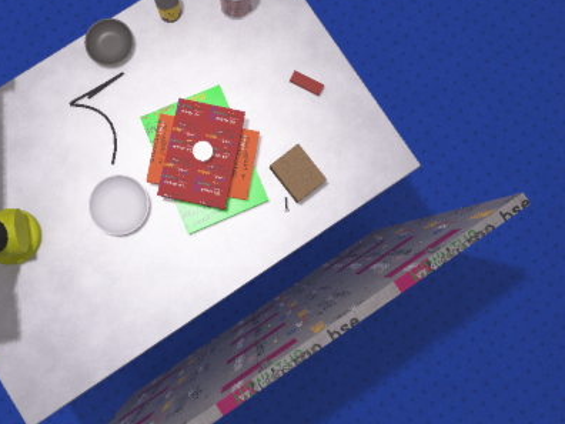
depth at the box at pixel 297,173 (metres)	1.39
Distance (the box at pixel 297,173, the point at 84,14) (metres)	1.34
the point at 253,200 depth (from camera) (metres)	1.40
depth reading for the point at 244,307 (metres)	2.35
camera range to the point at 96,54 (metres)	1.42
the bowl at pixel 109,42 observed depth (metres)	1.43
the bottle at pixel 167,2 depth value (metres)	1.34
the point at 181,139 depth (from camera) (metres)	1.36
